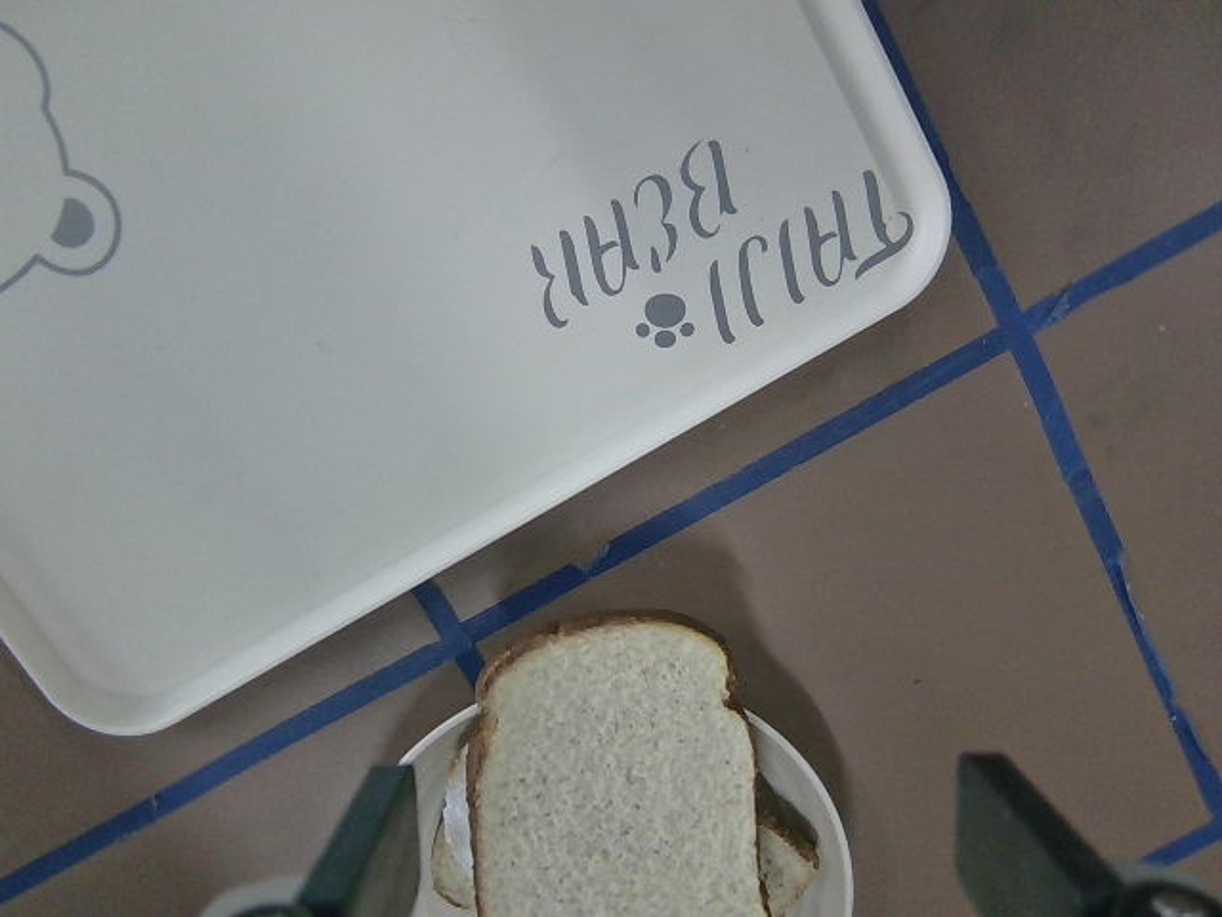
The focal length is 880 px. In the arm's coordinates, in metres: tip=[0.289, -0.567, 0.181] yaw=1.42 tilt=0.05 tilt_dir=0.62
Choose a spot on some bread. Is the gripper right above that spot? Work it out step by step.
Bread: at (613, 755)
Going straight down, the gripper lands at: (631, 548)
Offset right in the image: about -0.009 m
Offset up in the image: about -0.064 m
Image right, in the arm's axes = (cos(yaw), sin(yaw)) = (cos(1.42), sin(1.42)) = (0.150, 0.989)
Image up, in the arm's axes = (-sin(yaw), cos(yaw)) = (-0.989, 0.150)
Move = offset right * image right + offset up * image up = -0.009 * (0.150, 0.989) + (-0.064) * (-0.989, 0.150) = (0.062, -0.019) m
New position = tip + move = (0.289, -0.567) + (0.062, -0.019) = (0.351, -0.586) m
Length of the move = sqrt(0.062^2 + (-0.019)^2) = 0.065 m
Lined up (within 0.02 m)? 0.065 >= 0.02, so no
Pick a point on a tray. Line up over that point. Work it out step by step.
Tray: at (367, 276)
Going straight down, the gripper lands at: (631, 548)
Offset right in the image: about -0.094 m
Offset up in the image: about 0.106 m
Image right, in the arm's axes = (cos(yaw), sin(yaw)) = (cos(1.42), sin(1.42)) = (0.150, 0.989)
Image up, in the arm's axes = (-sin(yaw), cos(yaw)) = (-0.989, 0.150)
Move = offset right * image right + offset up * image up = -0.094 * (0.150, 0.989) + 0.106 * (-0.989, 0.150) = (-0.119, -0.077) m
New position = tip + move = (0.289, -0.567) + (-0.119, -0.077) = (0.170, -0.644) m
Length of the move = sqrt((-0.119)^2 + (-0.077)^2) = 0.142 m
Lined up to begin with (within 0.02 m)? 0.142 >= 0.02, so no
